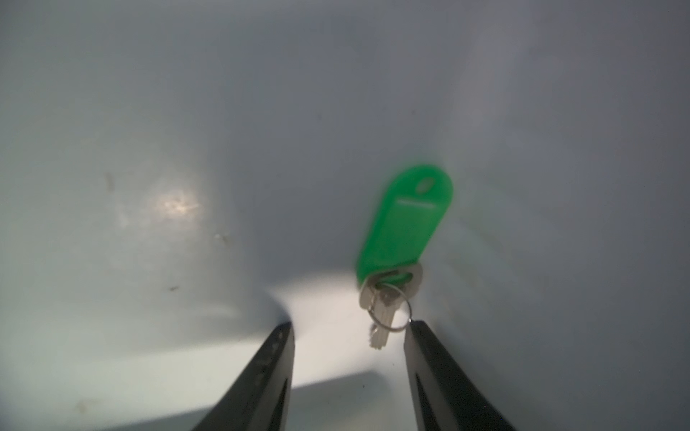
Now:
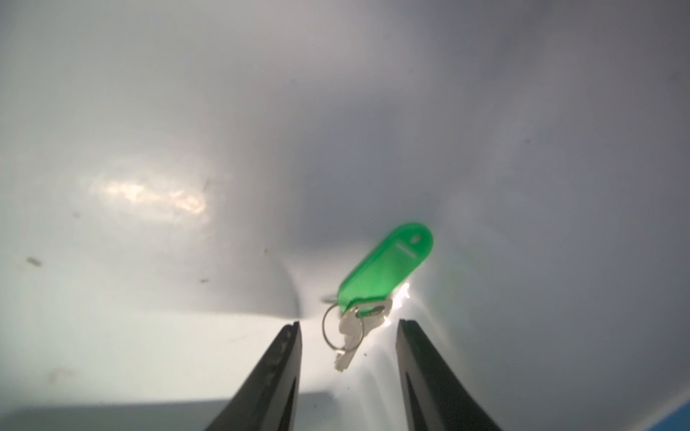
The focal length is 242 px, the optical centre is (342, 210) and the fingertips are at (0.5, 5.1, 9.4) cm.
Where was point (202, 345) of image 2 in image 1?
[208, 351]
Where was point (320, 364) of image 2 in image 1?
[355, 343]
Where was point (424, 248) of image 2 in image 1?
[441, 192]
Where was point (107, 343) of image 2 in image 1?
[109, 373]
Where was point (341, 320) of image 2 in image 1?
[359, 295]
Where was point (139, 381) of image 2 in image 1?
[166, 395]
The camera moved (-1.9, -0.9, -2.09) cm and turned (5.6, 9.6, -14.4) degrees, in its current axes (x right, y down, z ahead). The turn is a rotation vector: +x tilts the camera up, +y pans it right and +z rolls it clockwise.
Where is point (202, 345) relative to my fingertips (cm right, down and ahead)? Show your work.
In image 1: (208, 351)
Lens distortion: small
Corrected for the turn = (208, 351) rotated by (-5.6, -9.6, 14.4) degrees = (95, 355)
Disparity in x = 95 - 202 = -107 px
Pixels from centre = 95 - 342 = -247 px
Depth = (focal length · move right - pixels from centre · move ahead) / disparity = (242 · (-1.9) - (-247) · (-2.09)) / (-107) = (-459.8 - 516.23) / (-107) = -976.03 / (-107) = 9.1 cm
Right of the camera ≈ -5.3 cm
Down from the camera ≈ 4.8 cm
Offset = (right, down, depth) - fingertips = (-5.3, 4.8, 9.1) - (0.5, 5.1, 9.4) = (-5.8, -0.3, -0.3) cm
If I closed now, would that point be between the fingertips? no
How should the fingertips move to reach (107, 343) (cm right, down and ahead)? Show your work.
In image 1: (109, 373)
Lens distortion: small
Corrected for the turn = (109, 373) rotated by (-5.6, -9.6, 14.4) degrees = (-61, 363)
Disparity in x = -61 - 107 = -168 px
Pixels from centre = -61 - 342 = -403 px
Depth = (focal length · move right - pixels from centre · move ahead) / disparity = (242 · (-1.9) - (-403) · (-2.09)) / (-168) = (-459.8 - 842.27) / (-168) = -1302.07 / (-168) = 7.8 cm
Right of the camera ≈ -7.6 cm
Down from the camera ≈ 4.0 cm
Offset = (right, down, depth) - fingertips = (-7.6, 4.0, 7.8) - (0.5, 5.1, 9.4) = (-8.1, -1.1, -1.6) cm
If I closed now, would that point be between the fingertips? no
